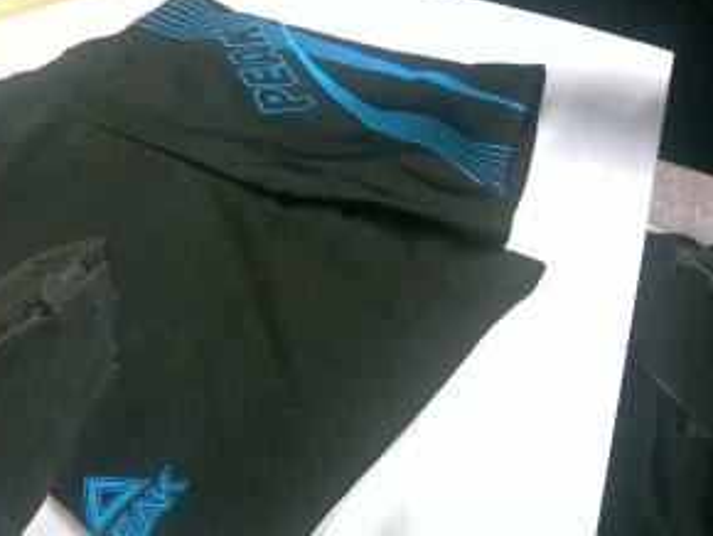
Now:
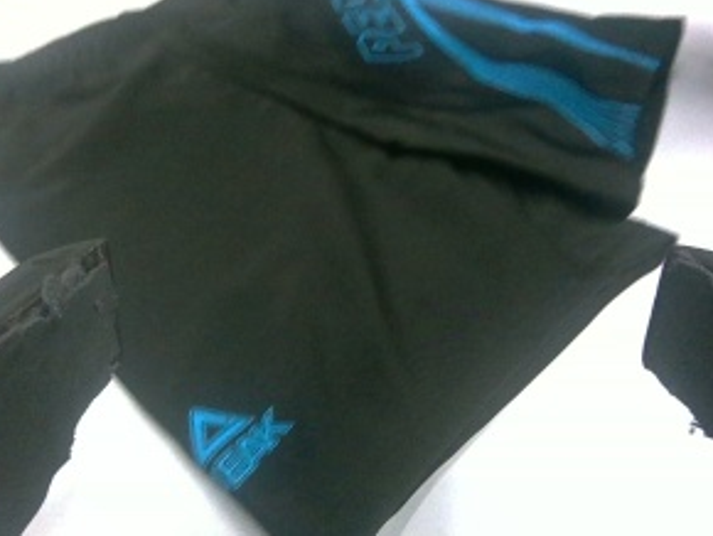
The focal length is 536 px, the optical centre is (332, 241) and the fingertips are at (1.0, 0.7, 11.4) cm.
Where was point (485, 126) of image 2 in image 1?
[372, 172]
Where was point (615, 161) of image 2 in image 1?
[490, 199]
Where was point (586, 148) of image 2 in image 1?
[464, 189]
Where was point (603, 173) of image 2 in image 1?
[480, 210]
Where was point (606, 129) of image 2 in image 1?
[481, 169]
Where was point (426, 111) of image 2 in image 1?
[317, 161]
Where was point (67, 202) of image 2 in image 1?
out of view
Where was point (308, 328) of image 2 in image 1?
[204, 383]
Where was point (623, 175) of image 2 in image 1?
[497, 212]
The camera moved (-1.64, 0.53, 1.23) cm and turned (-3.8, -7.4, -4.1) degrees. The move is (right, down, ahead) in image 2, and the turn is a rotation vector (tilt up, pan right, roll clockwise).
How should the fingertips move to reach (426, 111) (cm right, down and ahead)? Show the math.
In image 1: (317, 161)
Lens distortion: small
Corrected for the turn = (317, 161) rotated by (3.8, 7.4, 4.1) degrees = (394, 125)
Parallax in x = 394 - 426 = -32 px
Pixels from centre = 394 - 332 = 62 px
Depth = (focal length * move right - pixels from centre * move ahead) / parallax = (536 * (-1.64) - 62 * 1.23) / (-32) = (-879.04 - 76.26) / (-32) = -955.3 / (-32) = 29.9 cm
Right of the camera = (x - centre x) * depth / focal length = (426 - 332) * 29.9 / 536 = 5.2 cm
Down from the camera = (y - centre y) * depth / focal length = (111 - 241) * 29.9 / 536 = -7.3 cm
Offset = (right, down, depth) - fingertips = (5.2, -7.3, 29.9) - (1.0, 0.7, 11.4) = (4.2, -8.0, 18.5) cm
Between the fingers? no
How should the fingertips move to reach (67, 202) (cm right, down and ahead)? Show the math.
In image 1: out of view, so can't triangulate
Depth by eye: about 24.0 cm
Right of the camera = (x - centre x) * depth / focal length = (67 - 332) * 24.0 / 536 = -11.9 cm
Down from the camera = (y - centre y) * depth / focal length = (202 - 241) * 24.0 / 536 = -1.7 cm
Offset = (right, down, depth) - fingertips = (-11.9, -1.7, 24.0) - (1.0, 0.7, 11.4) = (-12.9, -2.4, 12.6) cm
Between the fingers? no
